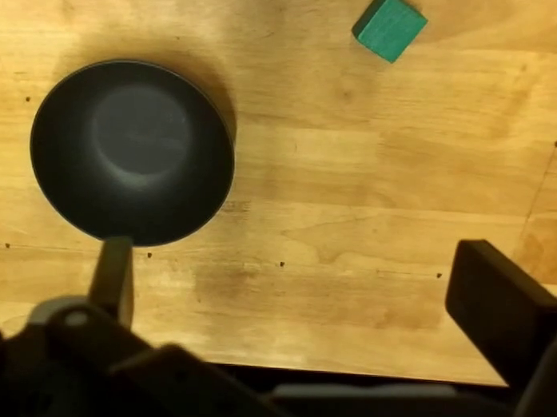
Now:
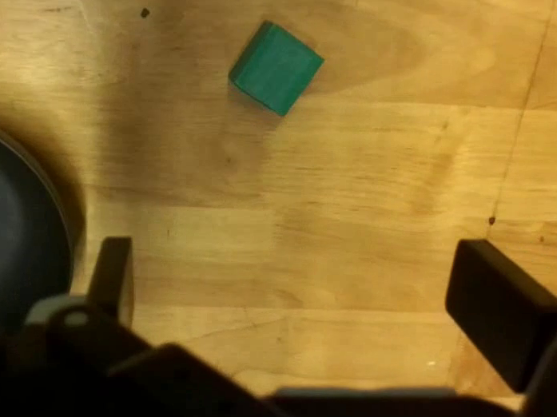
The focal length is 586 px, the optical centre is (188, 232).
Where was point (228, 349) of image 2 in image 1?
[335, 236]
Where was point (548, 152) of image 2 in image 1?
out of view
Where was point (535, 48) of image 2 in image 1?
out of view
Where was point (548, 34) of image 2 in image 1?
out of view
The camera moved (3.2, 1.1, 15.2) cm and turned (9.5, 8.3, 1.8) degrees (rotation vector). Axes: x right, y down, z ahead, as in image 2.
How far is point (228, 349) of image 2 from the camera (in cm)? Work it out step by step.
Match in image 1: (335, 236)
Lens distortion: small
Corrected for the turn = (335, 236) rotated by (-9.5, -8.3, -1.8) degrees = (250, 330)
Parallax in x = 250 − 228 = 22 px
Pixels from centre = 250 − 188 = 62 px
Depth = (focal length × move right − pixels from centre × move ahead) / parallax = (586 × 3.2 − 62 × 15.2) / 22 = (1875.2 − 942.4) / 22 = 932.8 / 22 = 42.4 cm
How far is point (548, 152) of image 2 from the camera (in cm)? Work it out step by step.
Match in image 1: out of view, so can't triangulate
Depth by eye ≈ 38.7 cm
